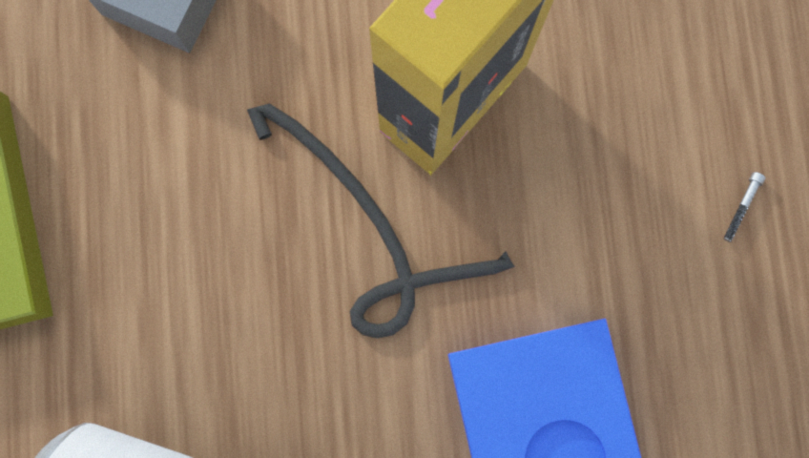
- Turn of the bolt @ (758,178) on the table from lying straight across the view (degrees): 62
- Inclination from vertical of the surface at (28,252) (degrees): 1
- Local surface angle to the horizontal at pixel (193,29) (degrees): 90
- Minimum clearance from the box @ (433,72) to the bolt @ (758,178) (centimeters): 8.2
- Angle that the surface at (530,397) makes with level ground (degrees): 0
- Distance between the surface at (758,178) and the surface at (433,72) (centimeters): 14.3
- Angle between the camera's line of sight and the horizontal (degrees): 82
